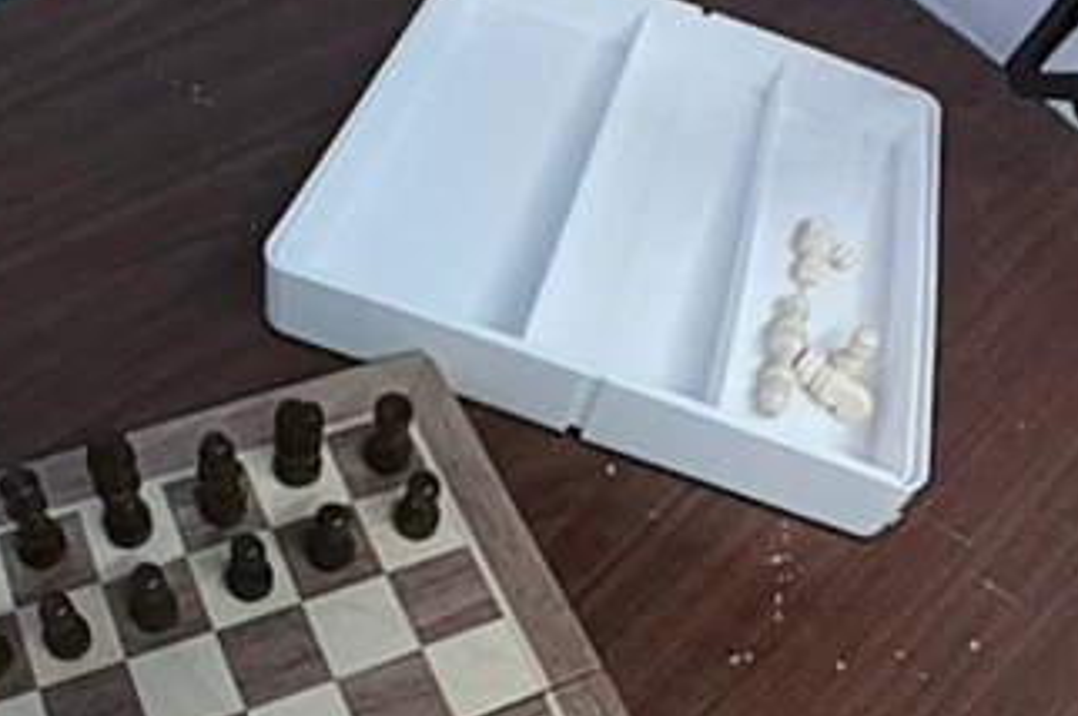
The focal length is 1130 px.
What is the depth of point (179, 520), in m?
0.380
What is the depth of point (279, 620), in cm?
36.5
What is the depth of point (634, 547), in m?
0.429
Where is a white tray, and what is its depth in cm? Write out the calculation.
Pixel: (557, 202)
Edges: (350, 120), (934, 326)
Apparent size = sqrt((934 - 350)^2 + (326 - 120)^2) = 619 px
Physical size ≈ 27.4 cm
Distance = focal length * physical size / apparent size = 1130 * 27.4 / 619 = 50.0 cm
